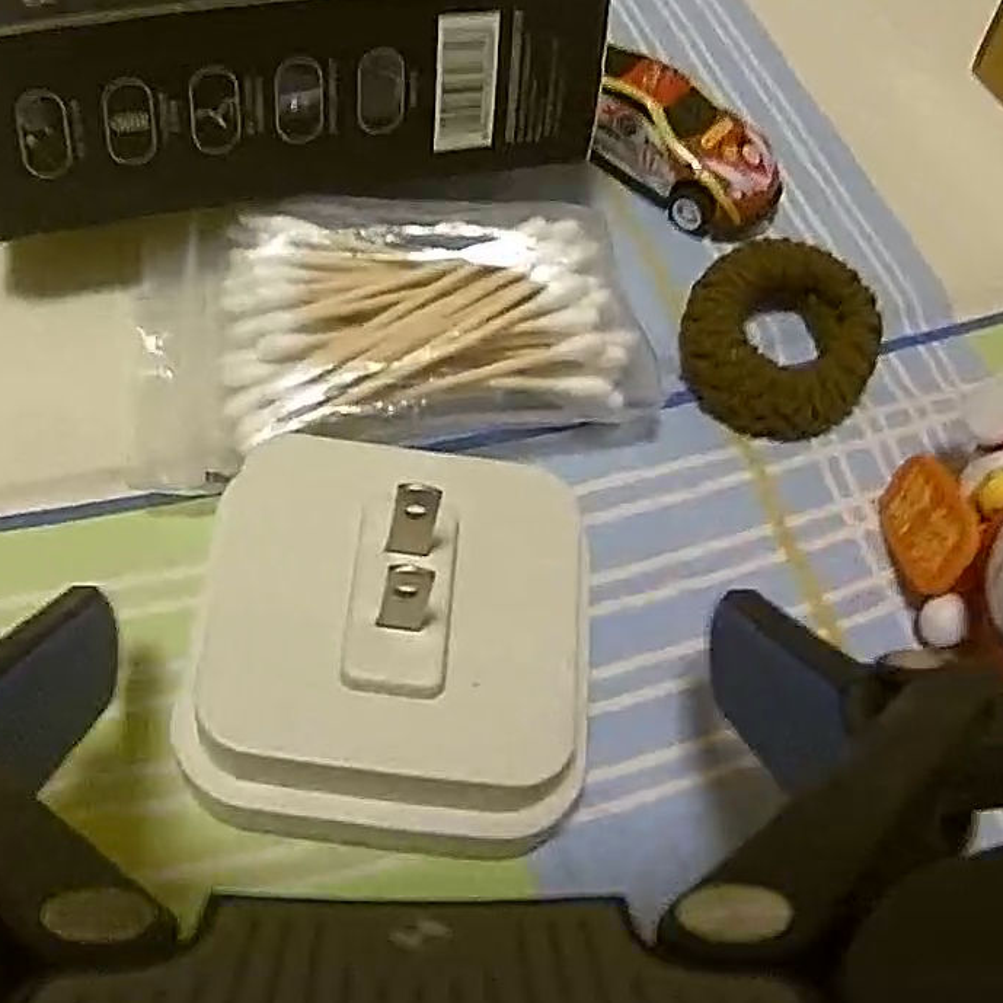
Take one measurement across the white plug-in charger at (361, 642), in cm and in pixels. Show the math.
True size ≈ 5.0 cm
Endpoints: (197, 621), (587, 672)
Apparent size = √((587 - 197)² + (672 - 621)²) = 393 px
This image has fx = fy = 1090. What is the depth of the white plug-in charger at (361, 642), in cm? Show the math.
Depth = focal length × true size / apparent size = 1090 × 5.0 / 393 = 13.9 cm
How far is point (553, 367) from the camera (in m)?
0.202
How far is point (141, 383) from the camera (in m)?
0.208
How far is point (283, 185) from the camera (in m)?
0.210
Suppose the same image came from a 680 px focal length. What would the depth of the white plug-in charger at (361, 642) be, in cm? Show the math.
Depth = focal length × true size / apparent size = 680 × 5.0 / 393 = 8.7 cm
